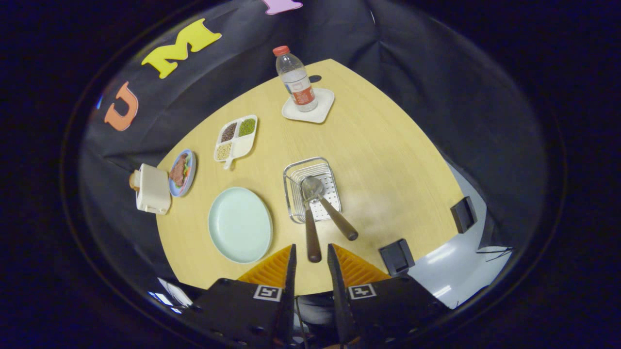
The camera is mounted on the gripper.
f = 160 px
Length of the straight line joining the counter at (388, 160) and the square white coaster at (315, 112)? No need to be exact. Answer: 23 centimetres.
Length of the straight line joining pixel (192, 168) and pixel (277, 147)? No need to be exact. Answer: 33 centimetres.
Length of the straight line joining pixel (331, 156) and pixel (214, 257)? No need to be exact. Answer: 46 centimetres.
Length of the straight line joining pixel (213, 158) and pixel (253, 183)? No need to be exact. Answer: 22 centimetres.
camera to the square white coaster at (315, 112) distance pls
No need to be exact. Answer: 38 centimetres.
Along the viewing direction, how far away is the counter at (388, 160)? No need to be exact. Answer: 30 centimetres.
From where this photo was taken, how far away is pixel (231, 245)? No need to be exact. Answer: 32 centimetres.
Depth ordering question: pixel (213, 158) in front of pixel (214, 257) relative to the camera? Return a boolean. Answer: False
